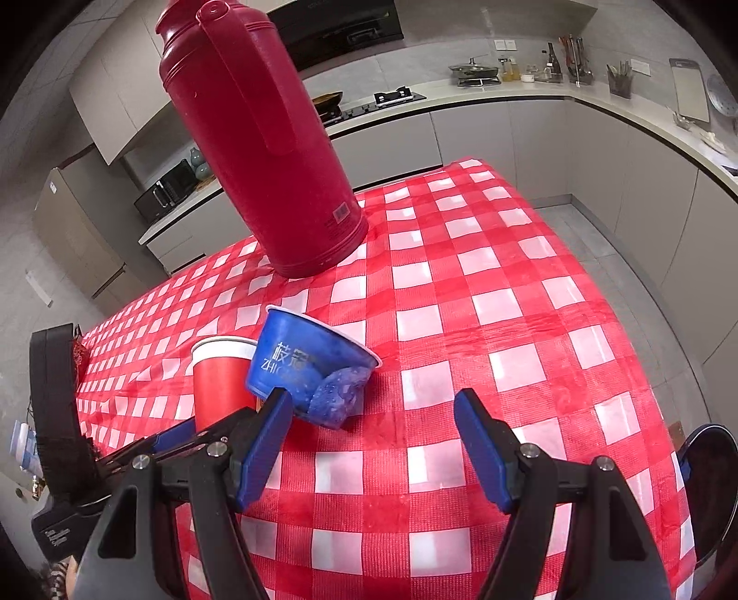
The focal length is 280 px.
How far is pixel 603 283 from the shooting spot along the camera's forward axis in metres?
1.072

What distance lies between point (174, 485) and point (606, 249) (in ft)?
6.063

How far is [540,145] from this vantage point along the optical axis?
119.1cm

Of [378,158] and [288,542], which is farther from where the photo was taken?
[378,158]

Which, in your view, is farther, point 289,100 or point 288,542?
point 289,100

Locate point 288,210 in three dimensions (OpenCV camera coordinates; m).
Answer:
(-0.081, -0.105, 0.254)

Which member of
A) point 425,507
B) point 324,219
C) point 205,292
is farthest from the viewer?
point 205,292

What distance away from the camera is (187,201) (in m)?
1.477

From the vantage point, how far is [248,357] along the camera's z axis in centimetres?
19.0

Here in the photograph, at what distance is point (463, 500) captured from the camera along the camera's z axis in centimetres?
13.2

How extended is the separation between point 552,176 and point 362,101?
128.8 centimetres

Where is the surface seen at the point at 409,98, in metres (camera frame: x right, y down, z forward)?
(0.203, -1.180, 1.174)

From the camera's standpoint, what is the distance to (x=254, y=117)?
0.561 feet

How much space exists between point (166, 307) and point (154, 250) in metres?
1.821

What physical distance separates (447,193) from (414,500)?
0.335 meters

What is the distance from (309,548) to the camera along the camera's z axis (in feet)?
0.445

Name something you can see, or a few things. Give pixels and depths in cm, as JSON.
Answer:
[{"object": "red cup", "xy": [221, 383], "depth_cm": 17.3}, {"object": "blue bowl", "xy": [304, 360], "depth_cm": 14.7}]

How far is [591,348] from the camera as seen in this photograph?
0.155 metres
